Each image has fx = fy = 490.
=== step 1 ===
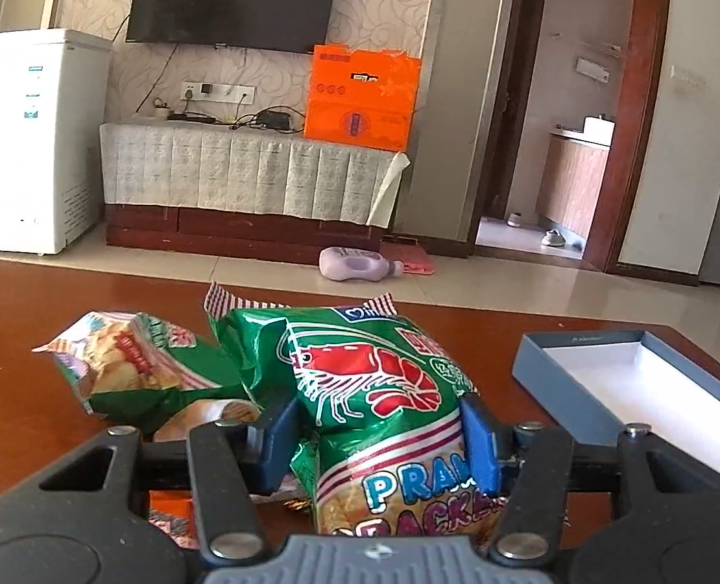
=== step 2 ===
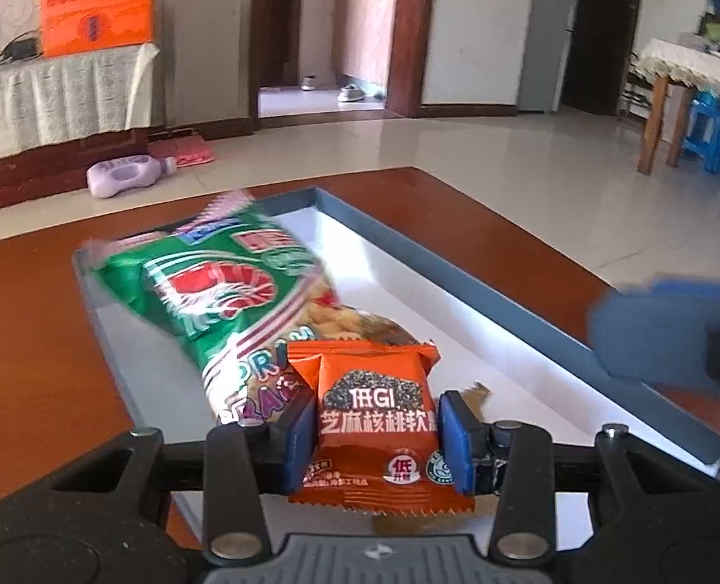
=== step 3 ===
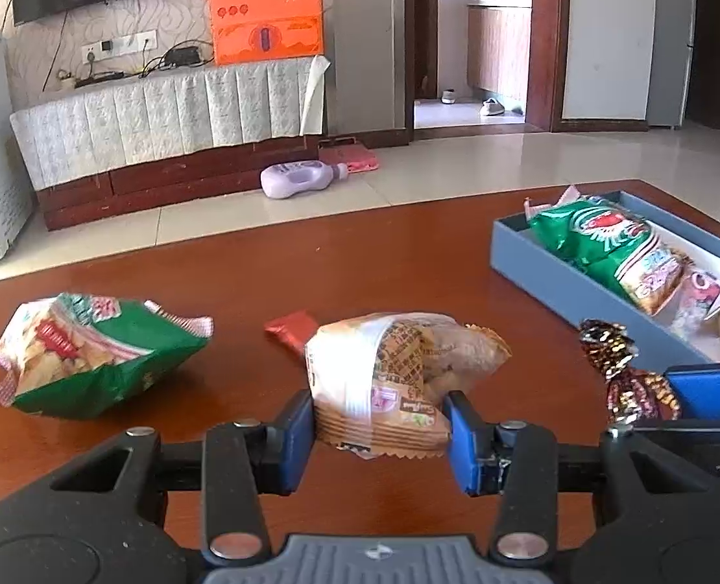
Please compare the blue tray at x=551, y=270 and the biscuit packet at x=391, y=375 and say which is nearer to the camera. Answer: biscuit packet
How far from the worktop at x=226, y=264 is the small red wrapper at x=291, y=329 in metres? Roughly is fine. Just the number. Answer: 0.12
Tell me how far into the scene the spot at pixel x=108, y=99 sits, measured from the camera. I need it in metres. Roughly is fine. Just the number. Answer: 1.49
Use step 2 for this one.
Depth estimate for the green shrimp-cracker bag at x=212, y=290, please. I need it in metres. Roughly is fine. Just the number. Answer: 0.15
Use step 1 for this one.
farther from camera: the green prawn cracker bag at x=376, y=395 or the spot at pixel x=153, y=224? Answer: spot at pixel x=153, y=224
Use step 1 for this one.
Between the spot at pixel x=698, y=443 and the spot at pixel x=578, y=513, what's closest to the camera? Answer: spot at pixel x=578, y=513
